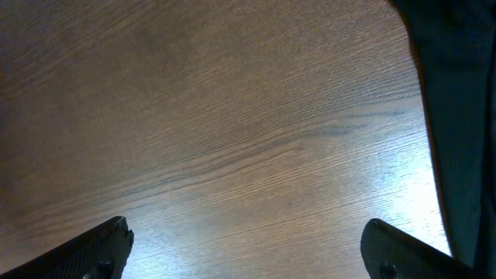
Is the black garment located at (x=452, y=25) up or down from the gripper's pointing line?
In the end effector's frame, the vertical direction toward the black garment located at (x=452, y=25) is up.
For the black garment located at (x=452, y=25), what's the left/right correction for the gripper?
For the black garment located at (x=452, y=25): 16.2 centimetres to the right.
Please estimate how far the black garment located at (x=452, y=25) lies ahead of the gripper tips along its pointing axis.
I'd say 14.5 centimetres.
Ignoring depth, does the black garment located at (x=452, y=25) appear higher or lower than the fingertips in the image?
In the image, the black garment located at (x=452, y=25) appears higher than the fingertips.
